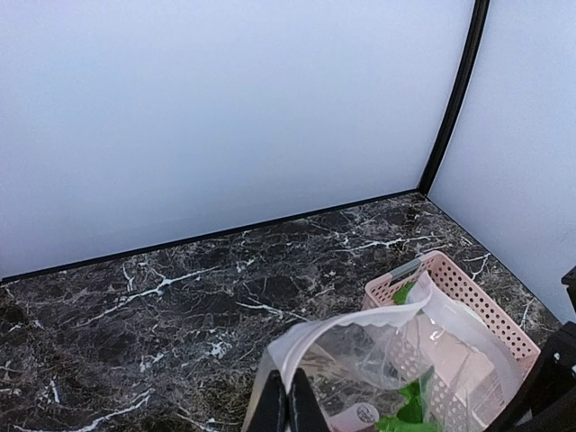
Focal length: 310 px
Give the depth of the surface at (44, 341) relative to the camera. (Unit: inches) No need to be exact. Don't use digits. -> Fifteen inches.
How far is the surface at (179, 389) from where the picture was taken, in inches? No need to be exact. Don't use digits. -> Fourteen inches.
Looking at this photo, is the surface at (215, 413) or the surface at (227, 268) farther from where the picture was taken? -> The surface at (227, 268).
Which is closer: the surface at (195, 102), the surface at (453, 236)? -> The surface at (195, 102).
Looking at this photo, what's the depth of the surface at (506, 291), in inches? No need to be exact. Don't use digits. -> Twenty-three inches.
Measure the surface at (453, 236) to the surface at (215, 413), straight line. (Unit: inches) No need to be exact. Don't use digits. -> Twenty-seven inches.
